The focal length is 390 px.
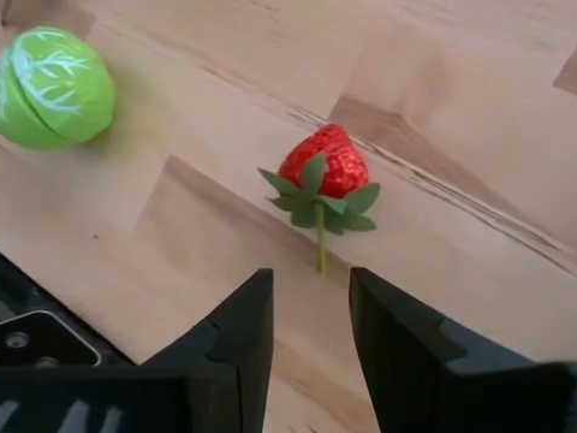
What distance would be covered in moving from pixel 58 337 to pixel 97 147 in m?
0.088

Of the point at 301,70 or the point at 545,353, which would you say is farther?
the point at 301,70

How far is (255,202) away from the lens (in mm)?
161

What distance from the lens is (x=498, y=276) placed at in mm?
132

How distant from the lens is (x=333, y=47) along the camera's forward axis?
0.480 ft

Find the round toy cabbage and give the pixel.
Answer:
(47, 87)

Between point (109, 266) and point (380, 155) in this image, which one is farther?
point (109, 266)

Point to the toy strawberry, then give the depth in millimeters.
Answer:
(322, 166), 123 millimeters

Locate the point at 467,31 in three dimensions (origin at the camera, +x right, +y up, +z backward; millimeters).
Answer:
(61, 63, -133)

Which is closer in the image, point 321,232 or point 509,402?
point 509,402

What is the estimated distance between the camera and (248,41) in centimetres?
15.9

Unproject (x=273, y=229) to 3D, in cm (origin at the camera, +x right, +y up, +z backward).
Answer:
(-0.6, -0.5, -15.9)

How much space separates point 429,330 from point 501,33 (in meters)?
0.111

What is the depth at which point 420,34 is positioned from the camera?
0.137 m

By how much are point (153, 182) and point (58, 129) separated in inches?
1.68

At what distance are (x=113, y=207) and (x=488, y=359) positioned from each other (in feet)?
0.551

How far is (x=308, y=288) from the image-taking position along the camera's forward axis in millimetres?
155

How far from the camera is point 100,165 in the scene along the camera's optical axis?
0.183 meters

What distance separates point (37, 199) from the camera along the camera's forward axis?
0.194m
